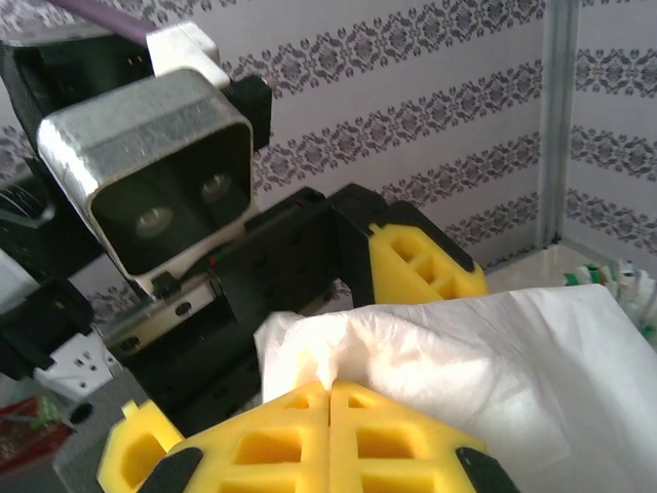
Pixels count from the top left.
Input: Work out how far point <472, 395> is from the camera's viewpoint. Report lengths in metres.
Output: 0.086
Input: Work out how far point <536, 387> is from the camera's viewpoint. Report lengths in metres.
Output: 0.089
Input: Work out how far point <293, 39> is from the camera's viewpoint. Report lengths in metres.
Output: 0.589
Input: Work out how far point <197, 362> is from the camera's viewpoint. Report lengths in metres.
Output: 0.146
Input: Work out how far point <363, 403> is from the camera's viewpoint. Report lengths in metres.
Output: 0.081
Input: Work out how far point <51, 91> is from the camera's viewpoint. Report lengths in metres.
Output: 0.150
